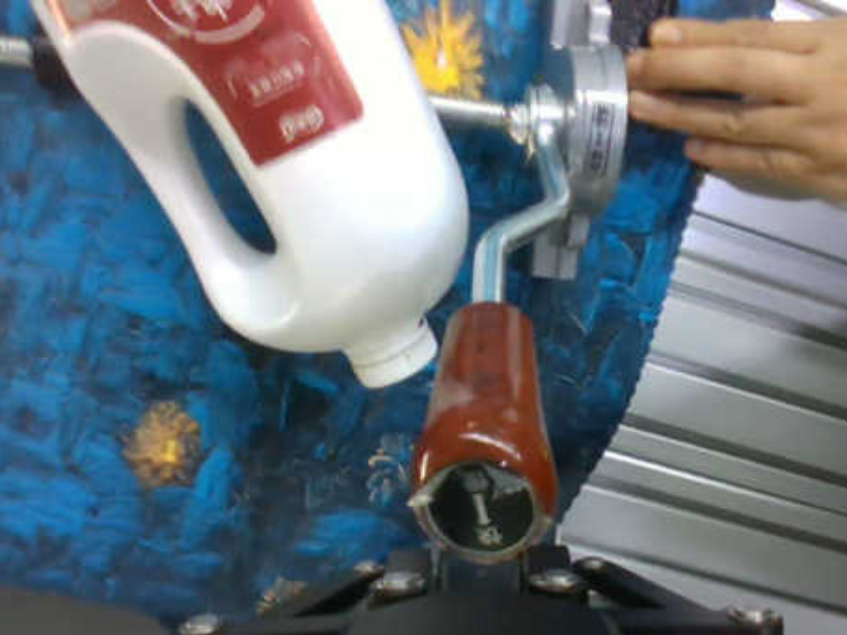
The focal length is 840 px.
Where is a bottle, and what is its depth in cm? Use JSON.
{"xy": [291, 67], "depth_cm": 30.0}
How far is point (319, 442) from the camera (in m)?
0.462
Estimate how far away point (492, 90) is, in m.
0.422
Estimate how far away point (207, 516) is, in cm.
46.6
